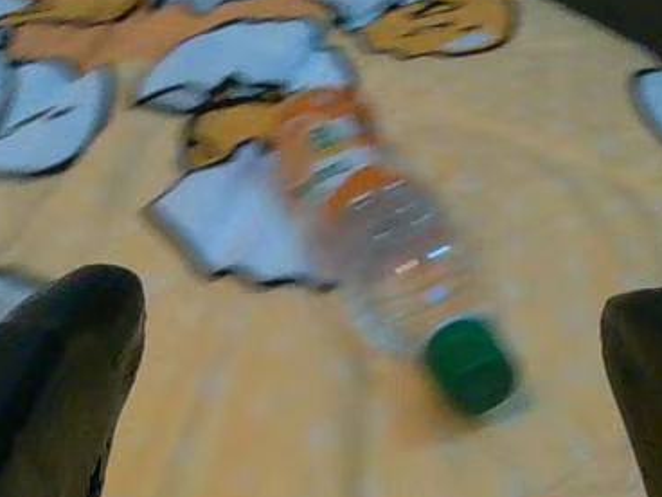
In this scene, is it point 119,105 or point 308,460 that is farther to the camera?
point 119,105

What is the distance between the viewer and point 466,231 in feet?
1.070

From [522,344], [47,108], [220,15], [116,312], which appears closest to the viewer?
[116,312]

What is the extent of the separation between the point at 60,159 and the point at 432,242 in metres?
0.199

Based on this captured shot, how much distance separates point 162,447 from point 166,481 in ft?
0.043

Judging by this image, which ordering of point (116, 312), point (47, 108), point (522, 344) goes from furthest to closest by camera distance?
point (47, 108)
point (522, 344)
point (116, 312)

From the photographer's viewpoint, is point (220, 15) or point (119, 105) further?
point (220, 15)

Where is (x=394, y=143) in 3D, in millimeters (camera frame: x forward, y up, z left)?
(383, 55, -33)

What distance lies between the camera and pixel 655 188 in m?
0.355

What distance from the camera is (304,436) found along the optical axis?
0.813ft

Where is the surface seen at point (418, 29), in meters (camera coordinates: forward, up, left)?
(0.491, 0.147, -0.058)

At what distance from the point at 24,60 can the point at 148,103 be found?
0.353ft

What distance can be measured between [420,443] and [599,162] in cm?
19.5

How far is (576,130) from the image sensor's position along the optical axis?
392 mm

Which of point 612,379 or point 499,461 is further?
point 499,461

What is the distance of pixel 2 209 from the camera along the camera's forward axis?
0.330 metres

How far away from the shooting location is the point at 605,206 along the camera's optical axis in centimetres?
34.3

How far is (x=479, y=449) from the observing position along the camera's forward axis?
247 millimetres

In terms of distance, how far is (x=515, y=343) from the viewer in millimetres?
280

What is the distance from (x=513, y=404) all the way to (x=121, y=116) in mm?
256

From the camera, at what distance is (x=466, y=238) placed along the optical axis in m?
0.322

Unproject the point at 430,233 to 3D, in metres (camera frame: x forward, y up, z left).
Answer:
(0.274, 0.006, -0.037)

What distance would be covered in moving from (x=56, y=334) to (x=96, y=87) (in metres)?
0.371
